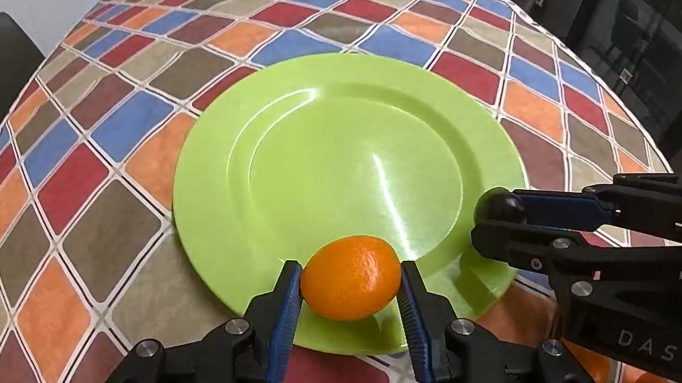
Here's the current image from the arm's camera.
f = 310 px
<question>Estimate the camera's range to the small orange fruit at [351, 279].
a) 48.7 cm
b) 17.1 cm
c) 10.1 cm
d) 28.8 cm</question>
<answer>c) 10.1 cm</answer>
<question>Set the gripper width for the small orange fruit at [351, 279]: how wide is it?
a) 1.0 cm
b) 3.6 cm
c) 1.9 cm</question>
<answer>b) 3.6 cm</answer>
<question>How far does the green plate lie from the point of view of this shot?
a) 10.7 cm
b) 19.6 cm</question>
<answer>b) 19.6 cm</answer>
